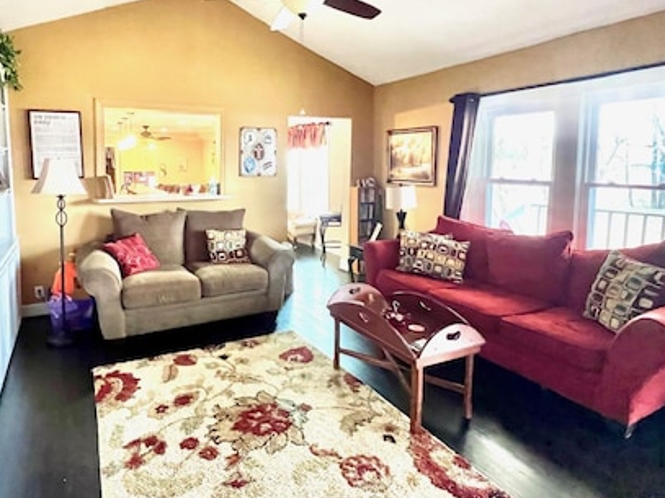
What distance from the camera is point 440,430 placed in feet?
8.21

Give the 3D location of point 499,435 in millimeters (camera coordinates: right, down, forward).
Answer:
(845, 953, 2505)

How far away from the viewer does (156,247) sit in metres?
3.89

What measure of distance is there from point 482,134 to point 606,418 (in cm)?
272

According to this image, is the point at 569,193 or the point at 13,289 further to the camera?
the point at 569,193

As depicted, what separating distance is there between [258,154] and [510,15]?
2724 mm

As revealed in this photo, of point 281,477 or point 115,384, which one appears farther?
point 115,384

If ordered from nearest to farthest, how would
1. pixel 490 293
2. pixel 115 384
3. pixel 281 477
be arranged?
pixel 281 477 < pixel 115 384 < pixel 490 293

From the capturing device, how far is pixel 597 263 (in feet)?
10.5

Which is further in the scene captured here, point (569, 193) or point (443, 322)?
point (569, 193)

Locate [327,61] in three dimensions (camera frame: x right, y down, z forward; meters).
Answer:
(-0.08, -2.29, 4.99)

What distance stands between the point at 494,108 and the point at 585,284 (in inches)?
76.3

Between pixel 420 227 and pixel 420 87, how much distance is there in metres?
1.57

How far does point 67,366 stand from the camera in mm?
2875

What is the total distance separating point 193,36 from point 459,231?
129 inches

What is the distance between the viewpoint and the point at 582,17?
319 centimetres

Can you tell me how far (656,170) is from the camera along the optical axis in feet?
11.0

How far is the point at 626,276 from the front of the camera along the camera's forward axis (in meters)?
2.88

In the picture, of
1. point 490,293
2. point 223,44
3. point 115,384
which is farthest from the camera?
point 223,44

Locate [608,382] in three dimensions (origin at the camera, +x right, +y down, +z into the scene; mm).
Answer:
(1383, 659, 2488)

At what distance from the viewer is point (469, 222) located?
173 inches

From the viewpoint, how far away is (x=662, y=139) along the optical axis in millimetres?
3291

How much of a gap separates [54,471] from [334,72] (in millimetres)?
4647
